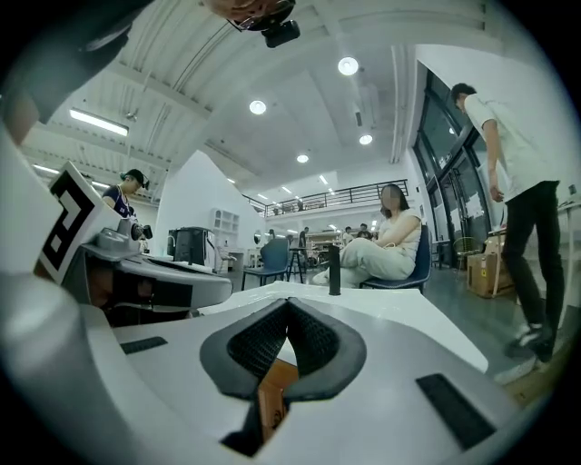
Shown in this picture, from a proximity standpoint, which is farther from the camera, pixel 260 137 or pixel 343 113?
pixel 260 137

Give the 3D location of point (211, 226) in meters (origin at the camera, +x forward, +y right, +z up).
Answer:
(3.432, -2.150, 0.079)

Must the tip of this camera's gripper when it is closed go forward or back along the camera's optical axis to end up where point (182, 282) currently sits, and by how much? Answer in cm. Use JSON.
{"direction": "back", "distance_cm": 2.0}

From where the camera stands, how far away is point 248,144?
534.6 centimetres

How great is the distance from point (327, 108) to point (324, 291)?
209.48 inches

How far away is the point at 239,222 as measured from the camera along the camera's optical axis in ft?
14.788

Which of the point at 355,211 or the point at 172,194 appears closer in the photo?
the point at 172,194

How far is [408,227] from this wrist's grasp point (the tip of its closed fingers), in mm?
1086

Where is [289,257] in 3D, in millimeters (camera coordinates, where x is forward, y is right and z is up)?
(1534, -13, -317)

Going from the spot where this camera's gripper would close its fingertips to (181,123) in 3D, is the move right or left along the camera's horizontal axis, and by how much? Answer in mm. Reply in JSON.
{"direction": "left", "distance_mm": 1696}

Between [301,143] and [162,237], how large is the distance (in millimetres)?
5723

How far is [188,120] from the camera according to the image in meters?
1.461

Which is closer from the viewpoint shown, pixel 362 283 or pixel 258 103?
pixel 362 283

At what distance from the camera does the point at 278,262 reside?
154.2cm

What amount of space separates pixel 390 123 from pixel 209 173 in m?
6.182

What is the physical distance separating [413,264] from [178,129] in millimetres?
3369

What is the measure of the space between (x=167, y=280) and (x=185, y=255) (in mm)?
2654

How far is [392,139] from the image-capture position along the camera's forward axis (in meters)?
3.949

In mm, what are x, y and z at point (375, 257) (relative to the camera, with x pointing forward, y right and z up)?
(696, 480, -158)

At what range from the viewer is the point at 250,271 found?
1392mm

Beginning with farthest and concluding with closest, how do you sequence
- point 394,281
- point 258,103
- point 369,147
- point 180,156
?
point 369,147
point 258,103
point 180,156
point 394,281

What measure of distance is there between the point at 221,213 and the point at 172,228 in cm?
161.7

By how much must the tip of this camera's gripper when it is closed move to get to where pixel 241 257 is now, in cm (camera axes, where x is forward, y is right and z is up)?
(406.2, -152.3, -83.3)

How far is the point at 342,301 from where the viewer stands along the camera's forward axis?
1.256 feet

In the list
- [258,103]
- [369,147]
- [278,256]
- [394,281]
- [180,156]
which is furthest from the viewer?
[369,147]

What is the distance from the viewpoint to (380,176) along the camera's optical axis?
16.176 ft

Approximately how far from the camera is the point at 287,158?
6103 millimetres
